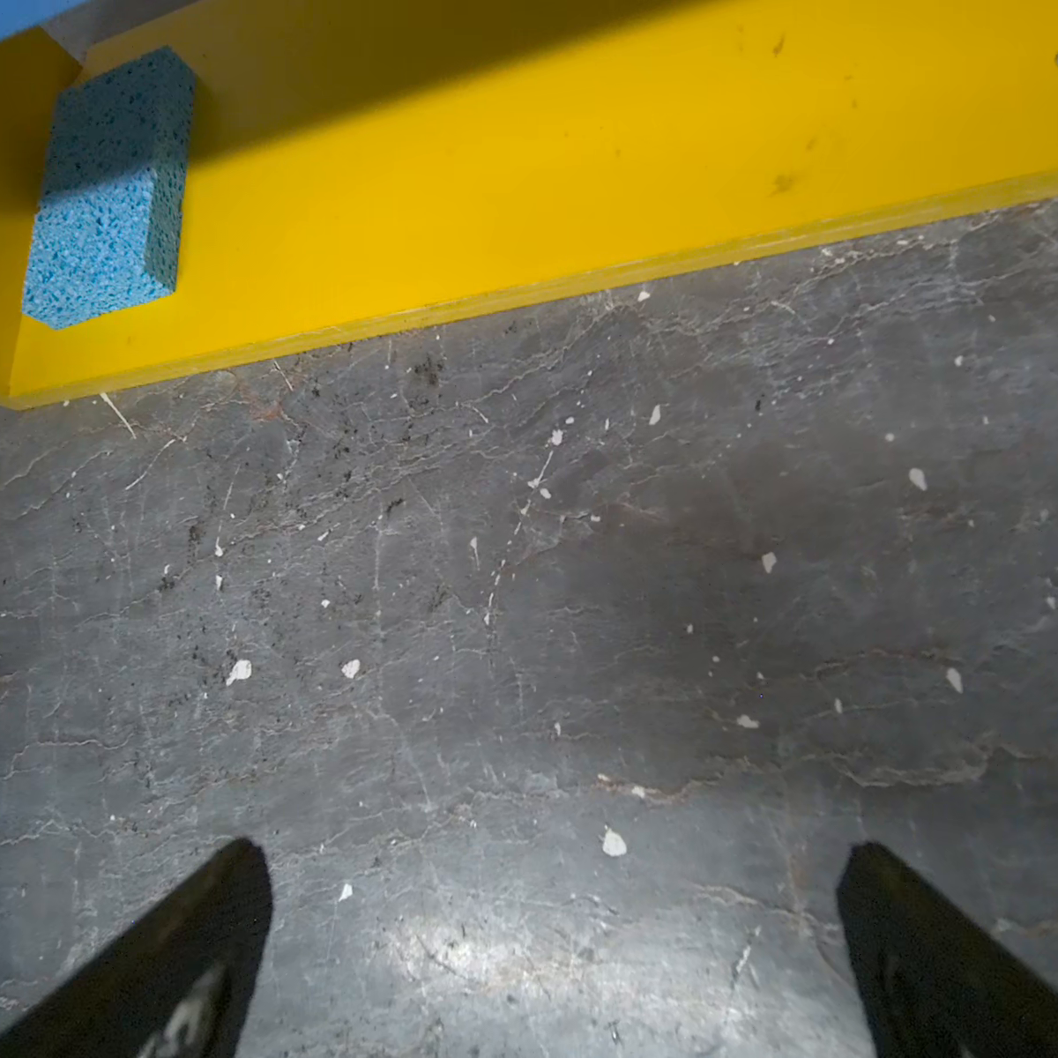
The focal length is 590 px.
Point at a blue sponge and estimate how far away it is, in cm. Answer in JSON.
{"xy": [110, 214], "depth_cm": 27.3}
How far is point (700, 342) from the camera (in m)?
0.212
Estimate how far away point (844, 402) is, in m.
0.195
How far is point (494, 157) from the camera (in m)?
0.238
